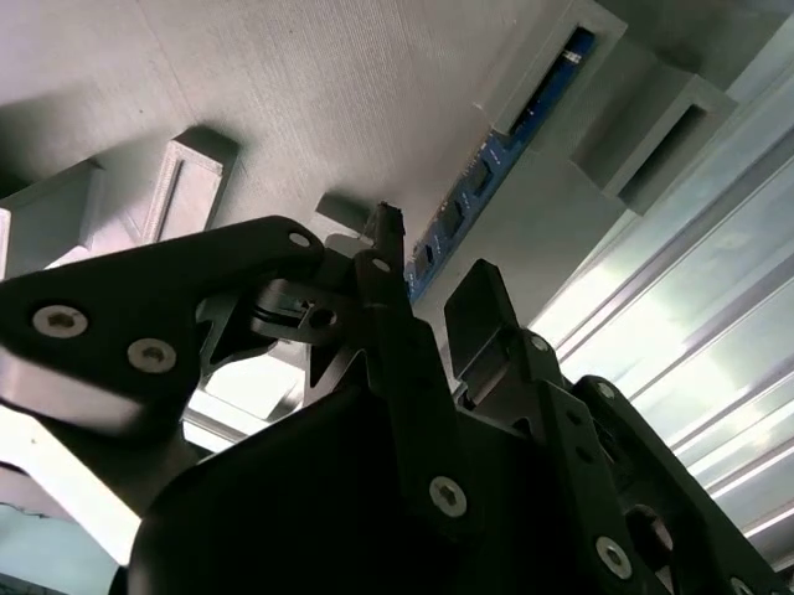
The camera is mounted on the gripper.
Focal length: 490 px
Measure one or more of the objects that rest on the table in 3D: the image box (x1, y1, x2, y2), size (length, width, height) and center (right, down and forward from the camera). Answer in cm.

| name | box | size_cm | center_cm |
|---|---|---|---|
| gray plastic slot holder | [573, 61, 736, 214] | [3.4, 1.7, 2.5] | [7.0, -4.6, 13.7] |

